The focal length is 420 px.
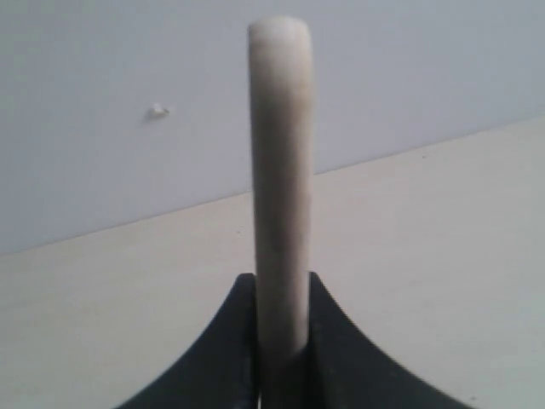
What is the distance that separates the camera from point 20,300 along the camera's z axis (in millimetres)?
433

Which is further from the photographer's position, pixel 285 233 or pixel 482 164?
pixel 482 164

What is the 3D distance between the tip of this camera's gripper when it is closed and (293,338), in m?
0.035

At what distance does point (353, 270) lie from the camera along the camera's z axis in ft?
1.250

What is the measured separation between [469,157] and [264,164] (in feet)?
1.610

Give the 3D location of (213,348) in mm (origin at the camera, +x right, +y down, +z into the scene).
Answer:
(-11, 30, 79)

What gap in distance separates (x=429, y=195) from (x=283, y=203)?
414 mm

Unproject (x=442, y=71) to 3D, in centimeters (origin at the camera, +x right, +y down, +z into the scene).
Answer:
(19.3, -13.2, 47.7)

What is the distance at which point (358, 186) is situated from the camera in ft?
1.614

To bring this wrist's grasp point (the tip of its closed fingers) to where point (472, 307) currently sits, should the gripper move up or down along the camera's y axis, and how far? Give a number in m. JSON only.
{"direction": "down", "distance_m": 0.058}

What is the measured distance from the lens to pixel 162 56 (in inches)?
16.53

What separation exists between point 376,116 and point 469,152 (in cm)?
12.3

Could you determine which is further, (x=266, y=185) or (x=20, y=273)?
(x=20, y=273)

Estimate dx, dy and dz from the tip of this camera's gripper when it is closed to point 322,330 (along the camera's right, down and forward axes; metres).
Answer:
(0.009, -0.005, -0.034)

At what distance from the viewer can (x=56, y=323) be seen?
15.58 inches

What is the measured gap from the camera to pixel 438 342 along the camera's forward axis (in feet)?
1.006

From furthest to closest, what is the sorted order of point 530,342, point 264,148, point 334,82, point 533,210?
1. point 334,82
2. point 533,210
3. point 530,342
4. point 264,148

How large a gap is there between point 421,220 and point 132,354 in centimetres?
29.4

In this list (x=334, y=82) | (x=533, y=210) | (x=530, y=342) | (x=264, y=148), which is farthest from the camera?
(x=334, y=82)

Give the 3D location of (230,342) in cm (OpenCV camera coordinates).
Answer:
(-0.8, 3.0, 8.2)

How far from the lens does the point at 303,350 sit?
0.287 feet

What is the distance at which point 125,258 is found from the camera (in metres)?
0.459

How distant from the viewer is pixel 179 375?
2.80 inches

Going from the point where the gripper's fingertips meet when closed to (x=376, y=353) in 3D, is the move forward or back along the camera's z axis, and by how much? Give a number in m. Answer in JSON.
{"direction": "back", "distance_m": 0.043}

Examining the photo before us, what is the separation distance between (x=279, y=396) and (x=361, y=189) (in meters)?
0.409

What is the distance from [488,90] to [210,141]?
0.333 meters
